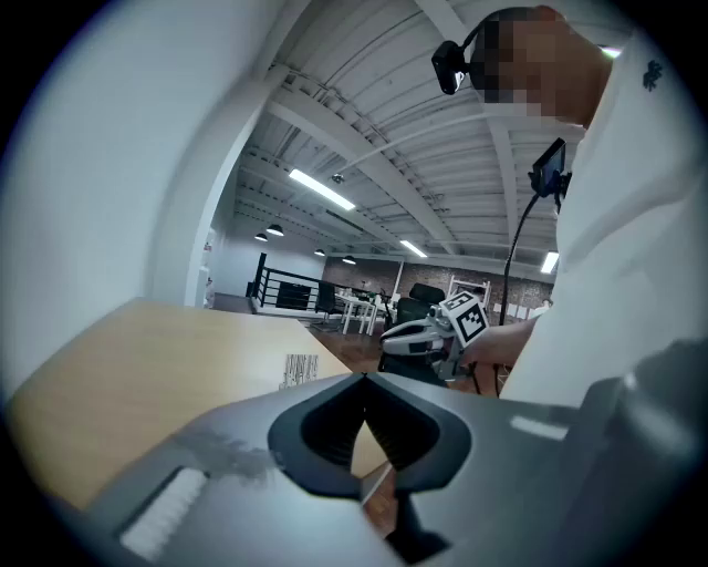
Q1. Can you tell me which is farther away, the point at (x=393, y=176) or the holder seen at (x=301, y=369)?
A1. point at (x=393, y=176)

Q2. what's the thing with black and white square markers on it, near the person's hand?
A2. A hand-held gripper

Q3. Tell me the distance from the camera to the point at (x=414, y=259). Report lengths in feet. No need to be exact. Just the number.
A3. 16

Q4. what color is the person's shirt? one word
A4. White

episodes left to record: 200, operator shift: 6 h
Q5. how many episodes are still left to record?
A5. There are 200 episodes left to record.

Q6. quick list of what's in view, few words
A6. Person, grippers, wooden table, barcode, office chair, desks, railing, ceiling lights

Q7. How far away from the viewer does the point at (x=391, y=182) sit (feet)? No need to be exact. Just the number.
A7. 8

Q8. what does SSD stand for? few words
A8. Solid-state drive

